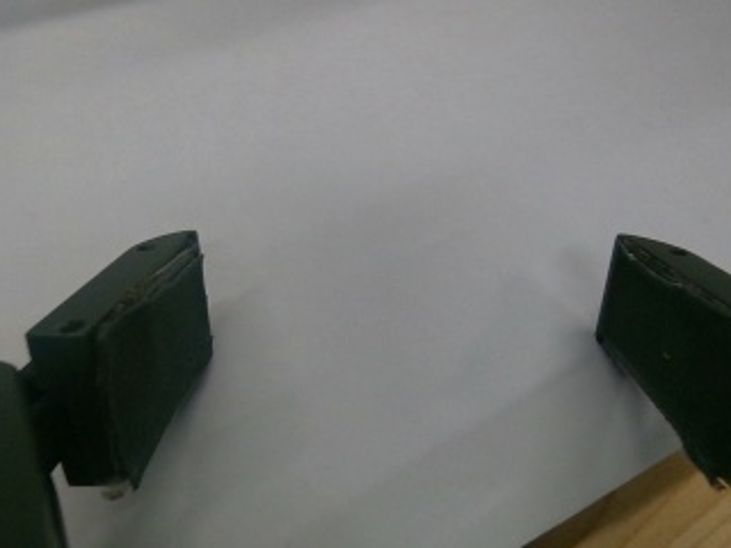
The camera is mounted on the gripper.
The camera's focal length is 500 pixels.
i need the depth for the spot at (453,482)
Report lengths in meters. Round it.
Maybe 0.09 meters.

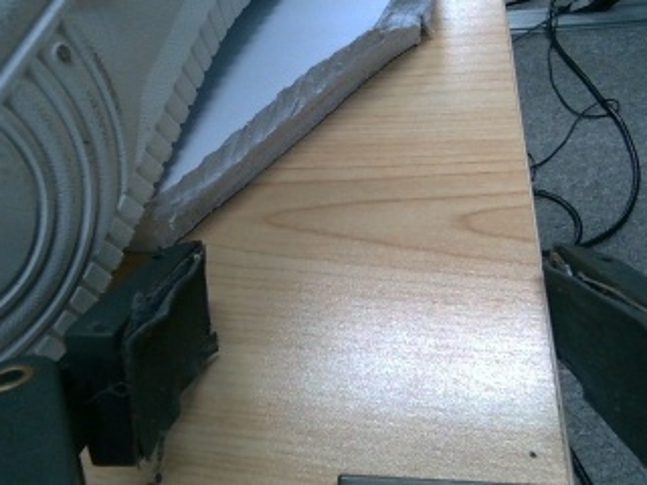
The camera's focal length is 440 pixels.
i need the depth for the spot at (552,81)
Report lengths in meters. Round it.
Maybe 1.01 meters.

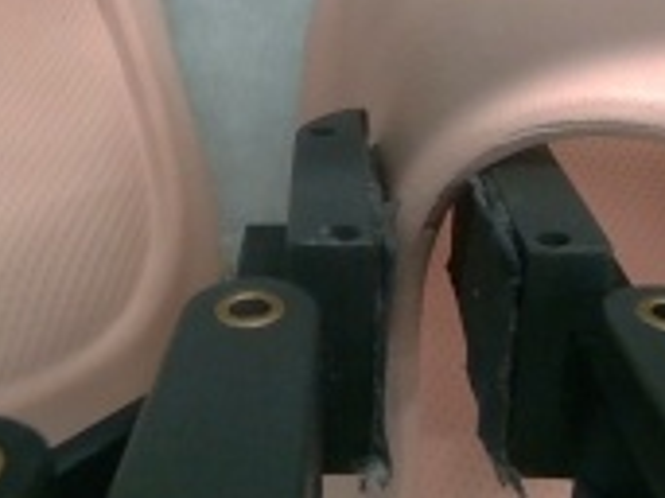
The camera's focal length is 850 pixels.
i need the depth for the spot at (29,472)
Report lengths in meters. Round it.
Maybe 0.06 meters.

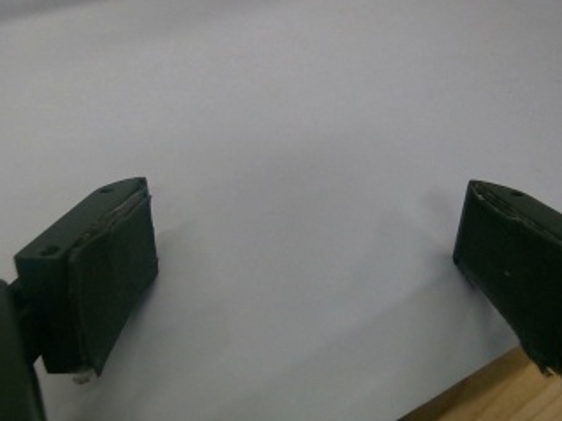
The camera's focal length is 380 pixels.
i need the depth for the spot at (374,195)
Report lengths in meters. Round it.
Maybe 0.11 meters.

